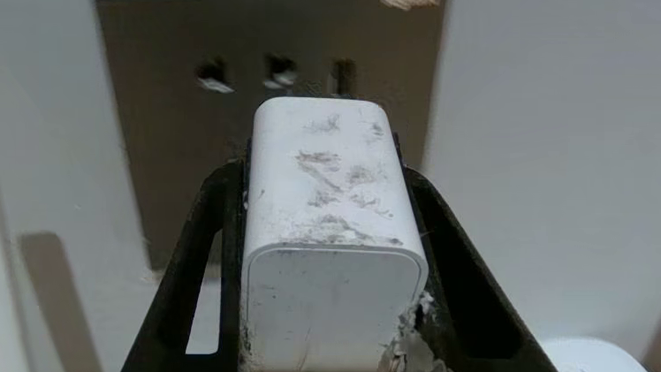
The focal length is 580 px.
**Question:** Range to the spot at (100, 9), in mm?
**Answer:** Maybe 129 mm.

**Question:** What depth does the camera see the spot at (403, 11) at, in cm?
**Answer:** Close to 14.5 cm.

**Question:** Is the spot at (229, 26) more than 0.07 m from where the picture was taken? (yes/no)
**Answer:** yes

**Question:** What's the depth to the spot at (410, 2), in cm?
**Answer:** It's roughly 14.4 cm from the lens.

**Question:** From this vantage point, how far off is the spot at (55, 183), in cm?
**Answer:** About 16.0 cm.

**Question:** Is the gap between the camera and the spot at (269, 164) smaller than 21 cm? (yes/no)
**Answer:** yes

